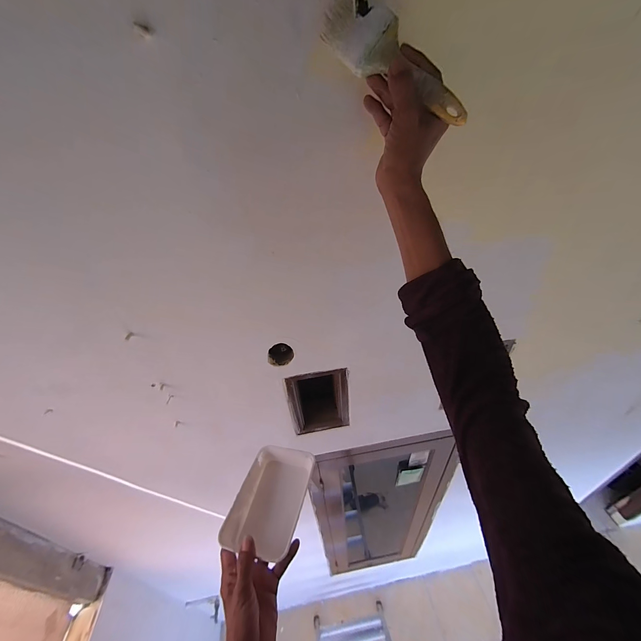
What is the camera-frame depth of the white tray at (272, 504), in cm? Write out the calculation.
Edge pixels: (294, 449), (260, 559)
Physical size across the view ~ 20.3 cm
Size in the image = sqrt((294 - 260)**2 + (559 - 449)**2) = 115 px
Focal length ~ 270 px
Depth = focal length * physical size / size in the image = 270 * 20.3 / 115 = 47.7 cm
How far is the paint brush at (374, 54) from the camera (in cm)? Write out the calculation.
Edge pixels: (331, 0), (459, 126)
Physical size across the view ~ 19.7 cm
Size in the image = sqrt((459 - 331)**2 + (126 - 0)**2) = 180 px
Depth = focal length * physical size / size in the image = 270 * 19.7 / 180 = 29.6 cm
